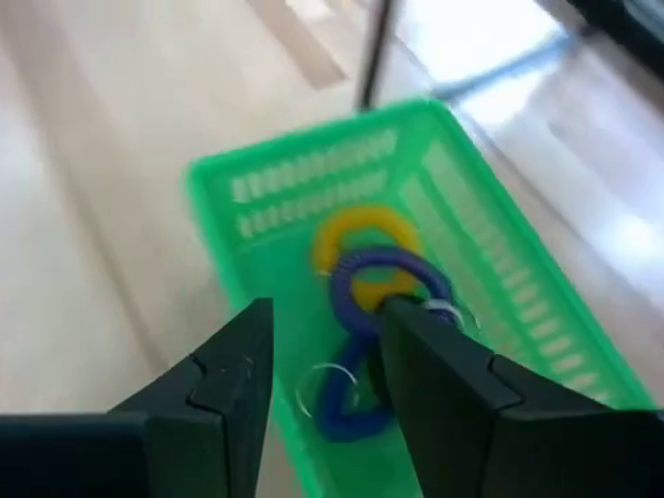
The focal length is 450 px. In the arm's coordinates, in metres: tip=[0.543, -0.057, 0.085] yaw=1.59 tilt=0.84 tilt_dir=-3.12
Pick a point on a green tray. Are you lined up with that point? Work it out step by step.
Green tray: pixel (267, 180)
Where the gripper would land if it went straight down: (318, 390)
Offset right in the picture ≈ -0.022 m
Offset up in the picture ≈ 0.078 m
Picture right, in the arm's axes = (cos(yaw), sin(yaw)) = (cos(1.59), sin(1.59)) = (-0.019, 1.000)
Picture up, in the arm's axes = (-sin(yaw), cos(yaw)) = (-1.000, -0.019)
Move = offset right · picture right + offset up · picture up = -0.022 · (-0.019, 1.000) + 0.078 · (-1.000, -0.019) = (-0.078, -0.023) m
New position = tip + move = (0.543, -0.057) + (-0.078, -0.023) = (0.465, -0.080) m
Length of the move = √((-0.078)² + (-0.023)²) = 0.081 m
Lined up (within 0.02 m)? 0.081 ≥ 0.02, so no
